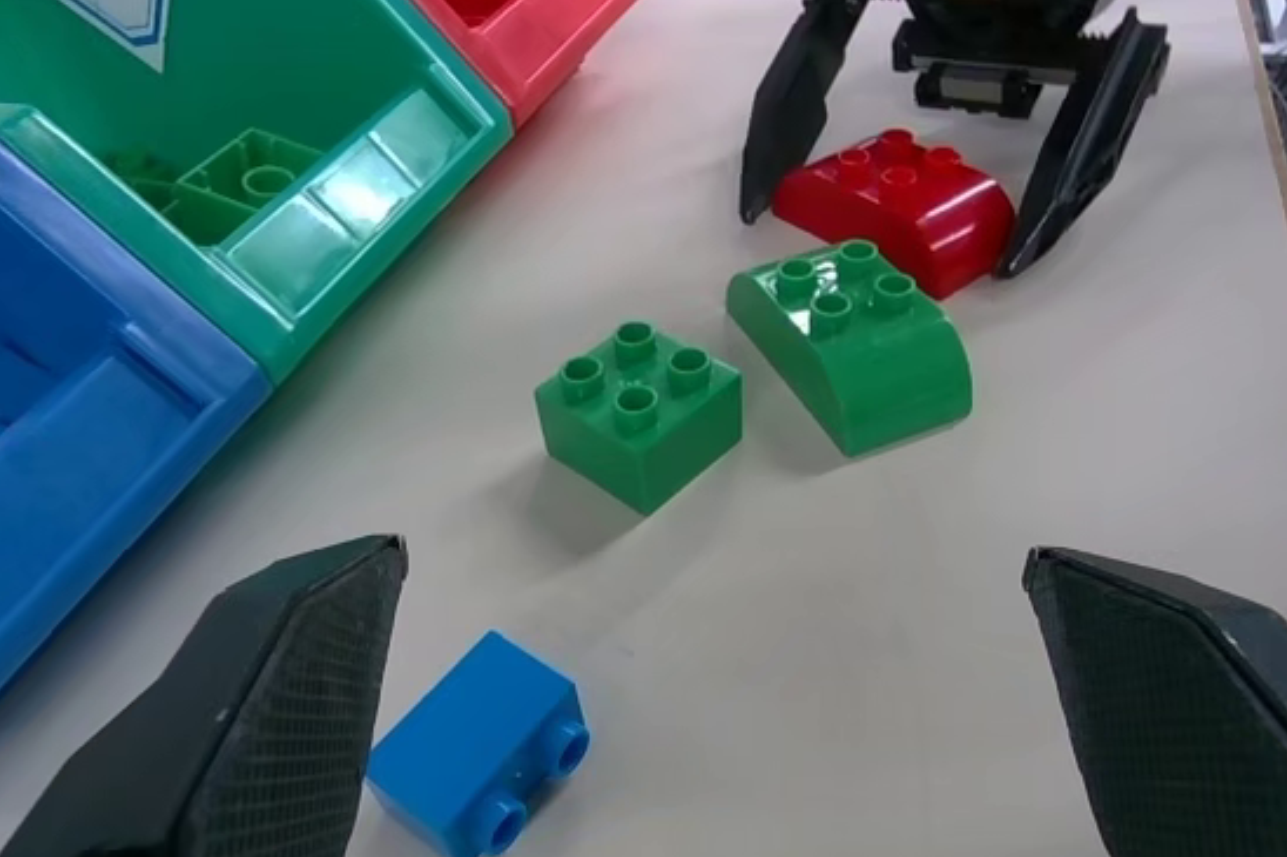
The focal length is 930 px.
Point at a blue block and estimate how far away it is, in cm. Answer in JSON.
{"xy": [477, 752], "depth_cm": 14.2}
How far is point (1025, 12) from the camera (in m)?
0.25
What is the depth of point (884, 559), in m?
0.18
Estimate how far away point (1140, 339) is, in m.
0.21
